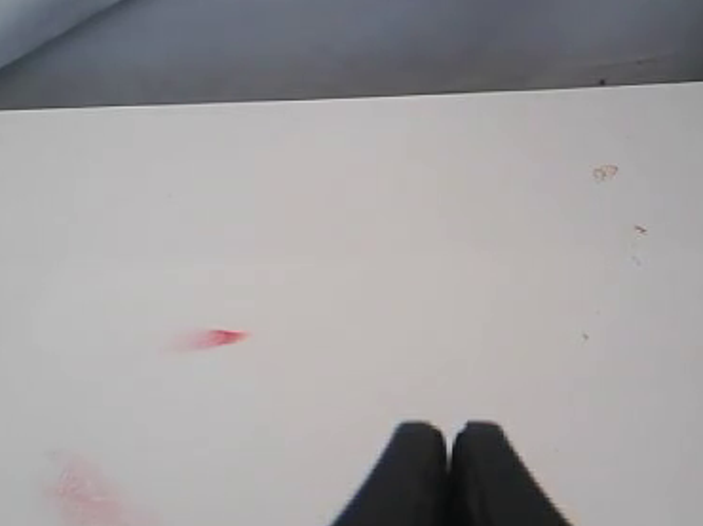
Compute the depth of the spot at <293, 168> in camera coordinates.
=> Approx. 61.1cm
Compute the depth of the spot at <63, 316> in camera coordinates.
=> Approx. 49.9cm
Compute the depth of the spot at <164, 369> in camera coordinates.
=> Approx. 45.1cm
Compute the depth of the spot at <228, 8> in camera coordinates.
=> Approx. 98.0cm
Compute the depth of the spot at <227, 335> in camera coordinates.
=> Approx. 46.8cm
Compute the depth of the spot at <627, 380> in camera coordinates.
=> Approx. 40.3cm
